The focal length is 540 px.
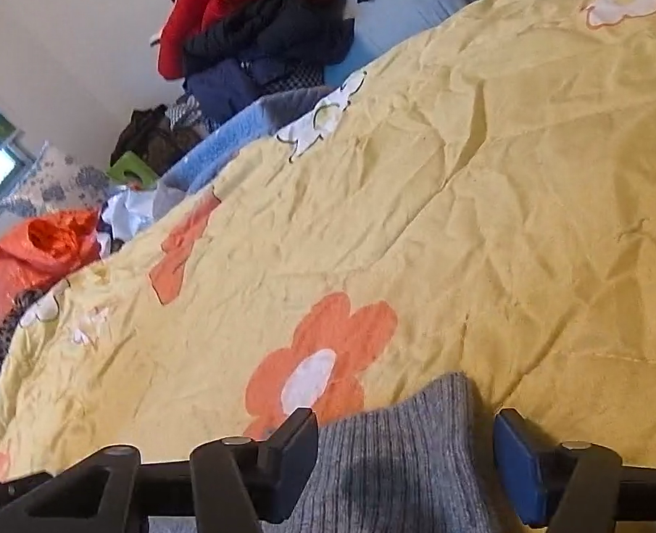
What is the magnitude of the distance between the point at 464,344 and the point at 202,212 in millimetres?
429

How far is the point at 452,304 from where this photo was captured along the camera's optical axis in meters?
0.208

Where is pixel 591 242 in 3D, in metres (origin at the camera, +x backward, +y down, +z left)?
(-0.172, -0.009, -0.091)

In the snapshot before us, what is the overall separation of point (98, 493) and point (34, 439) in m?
0.548

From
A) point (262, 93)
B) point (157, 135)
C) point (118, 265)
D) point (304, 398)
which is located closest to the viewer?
point (304, 398)

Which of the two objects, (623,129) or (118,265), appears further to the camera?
(118,265)

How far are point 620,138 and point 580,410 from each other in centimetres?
12.2

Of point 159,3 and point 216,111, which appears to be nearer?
point 216,111

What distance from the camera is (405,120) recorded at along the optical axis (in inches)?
13.88

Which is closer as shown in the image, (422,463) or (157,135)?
(422,463)

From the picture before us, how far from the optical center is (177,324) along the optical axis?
0.420 m

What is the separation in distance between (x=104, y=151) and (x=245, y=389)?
2820 millimetres

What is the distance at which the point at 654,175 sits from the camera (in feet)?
0.553

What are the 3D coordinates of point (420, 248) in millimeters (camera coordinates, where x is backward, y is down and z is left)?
(-250, -9, -43)

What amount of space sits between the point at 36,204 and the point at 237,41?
1.227m

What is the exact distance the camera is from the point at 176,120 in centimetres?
167.5

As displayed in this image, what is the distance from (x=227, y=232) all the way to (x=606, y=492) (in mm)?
411

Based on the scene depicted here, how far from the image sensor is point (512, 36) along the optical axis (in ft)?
1.079

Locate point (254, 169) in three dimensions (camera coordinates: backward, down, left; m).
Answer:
(-0.519, -0.094, 0.072)

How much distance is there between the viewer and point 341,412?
212 mm

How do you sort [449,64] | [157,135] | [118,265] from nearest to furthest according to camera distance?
[449,64] → [118,265] → [157,135]

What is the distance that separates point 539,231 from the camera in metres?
0.197

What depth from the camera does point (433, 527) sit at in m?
0.124
